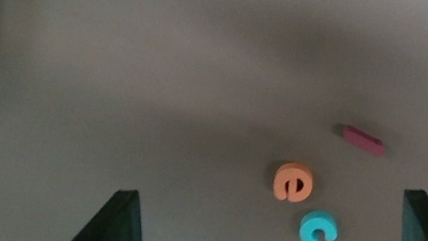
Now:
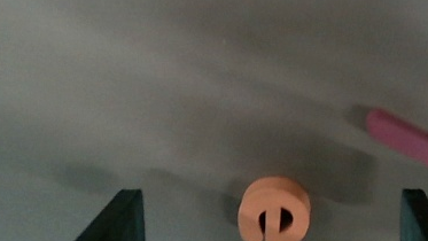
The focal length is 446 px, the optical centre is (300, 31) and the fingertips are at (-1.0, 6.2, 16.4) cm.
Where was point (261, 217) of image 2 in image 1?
[286, 183]
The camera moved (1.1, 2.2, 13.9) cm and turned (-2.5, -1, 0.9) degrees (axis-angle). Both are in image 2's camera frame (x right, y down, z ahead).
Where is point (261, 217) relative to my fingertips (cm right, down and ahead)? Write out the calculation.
Match in image 1: (286, 183)
Lens distortion: small
With the camera's turn undone = (286, 183) rotated by (2.5, 1, -0.9) degrees = (296, 162)
Parallax in y = 162 - 217 = -55 px
Pixels from centre = 162 - 31 = 131 px
Depth = (focal length * move down - pixels from centre * move ahead) / parallax = (446 * 2.2 - 131 * 13.9) / (-55) = (981.2 - 1820.9) / (-55) = -839.7 / (-55) = 15.3 cm
Right of the camera = (x - centre x) * depth / focal length = (261 - 300) * 15.3 / 446 = -1.3 cm
Down from the camera = (y - centre y) * depth / focal length = (217 - 31) * 15.3 / 446 = 6.4 cm
From the fingertips = (right, down, depth) - fingertips = (-1.3, 6.4, 15.3) - (-1.0, 6.2, 16.4) = (-0.3, 0.2, -1.1) cm
Between the fingers? yes
